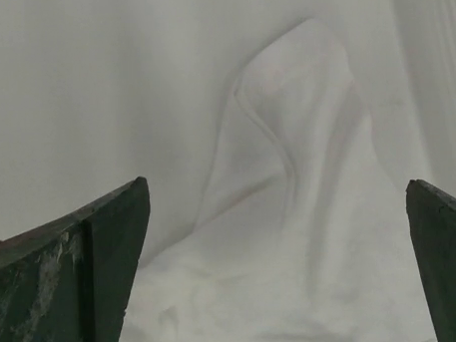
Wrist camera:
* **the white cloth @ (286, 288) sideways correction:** Right by 3 mm
